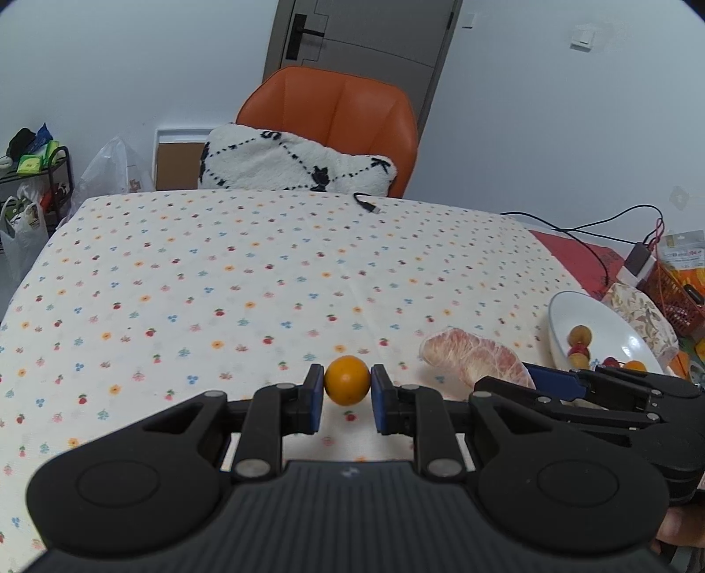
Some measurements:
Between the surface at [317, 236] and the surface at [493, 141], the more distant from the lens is the surface at [493, 141].
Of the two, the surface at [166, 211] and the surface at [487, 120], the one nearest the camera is the surface at [166, 211].
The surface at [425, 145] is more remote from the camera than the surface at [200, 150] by 0.331 m.
